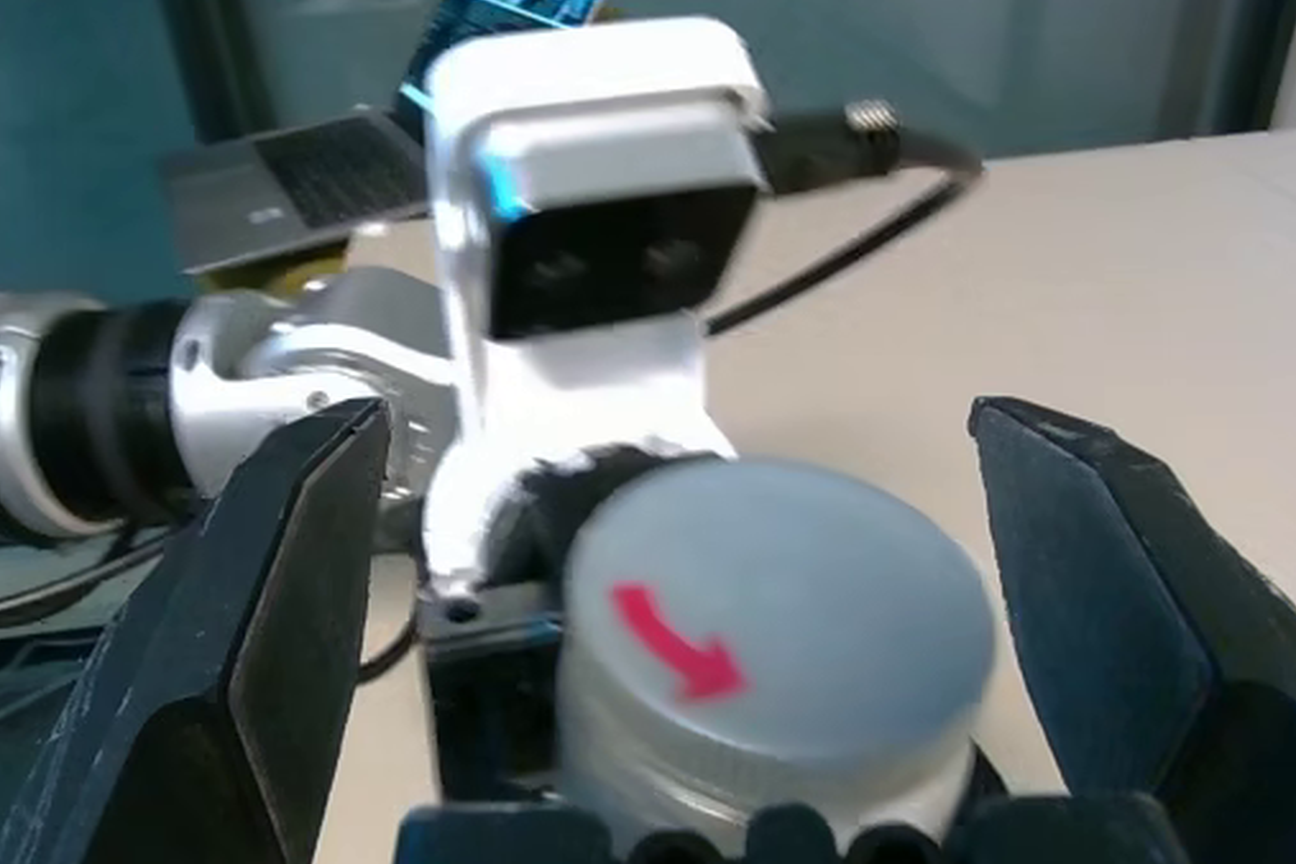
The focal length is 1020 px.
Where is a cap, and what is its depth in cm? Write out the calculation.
Location: (780, 619)
Endpoints: (563, 650), (993, 665)
Span in the image = √((993 − 563)² + (665 − 650)²) = 430 px
Real span ≈ 4.8 cm
Distance from the camera = focal length × real span / span in the image = 1020 × 4.8 / 430 = 11.4 cm
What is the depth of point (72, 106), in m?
1.153
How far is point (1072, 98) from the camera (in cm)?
127.0
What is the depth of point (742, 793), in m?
0.103
